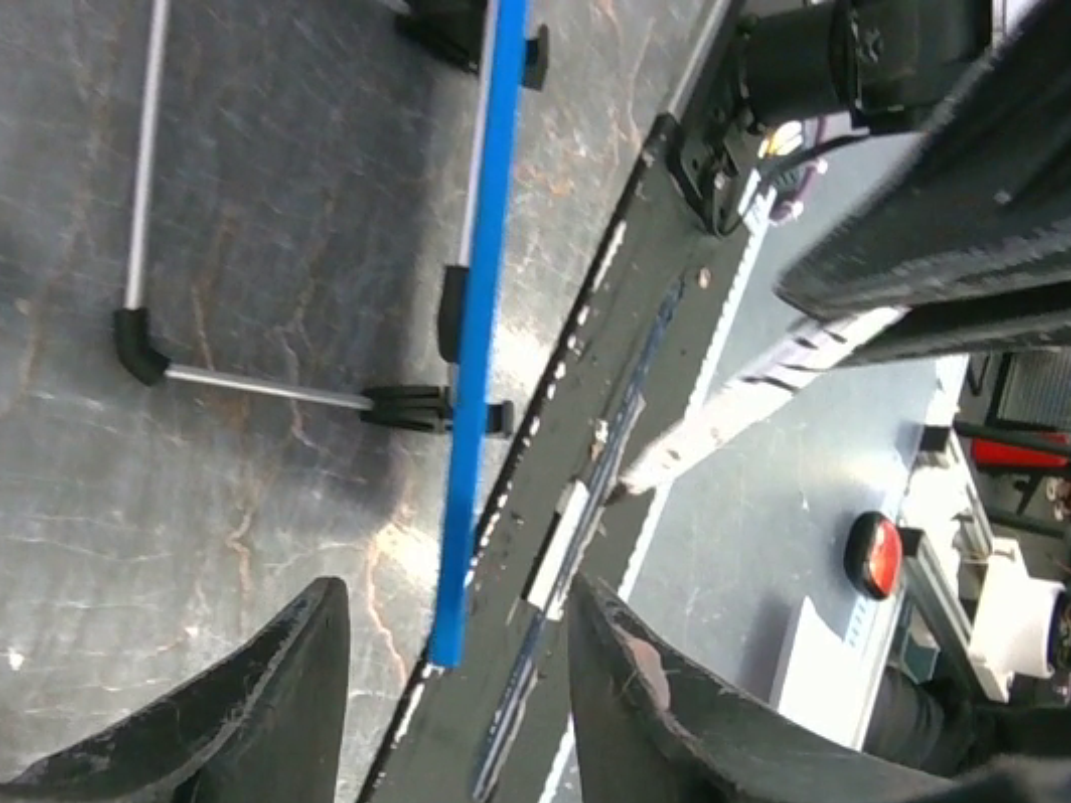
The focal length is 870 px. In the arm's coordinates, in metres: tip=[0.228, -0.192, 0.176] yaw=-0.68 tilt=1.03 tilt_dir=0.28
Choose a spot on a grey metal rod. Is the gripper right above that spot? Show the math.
Grey metal rod: at (135, 280)
Where the gripper would land: (80, 507)
Offset right in the picture: about 0.020 m
Offset up in the picture: about 0.071 m
Picture right, in the arm's axes = (cos(yaw), sin(yaw)) = (cos(-0.68), sin(-0.68)) = (0.778, -0.629)
Picture up, in the arm's axes = (-sin(yaw), cos(yaw)) = (0.629, 0.778)
Move = offset right * picture right + offset up * picture up = 0.020 * (0.778, -0.629) + 0.071 * (0.629, 0.778) = (0.060, 0.043) m
Goal = tip + move = (0.228, -0.192) + (0.060, 0.043) = (0.288, -0.149) m
Distance to move = sqrt(0.060^2 + 0.043^2) = 0.074 m
Lined up (within 0.02 m)? 0.074 >= 0.02, so no
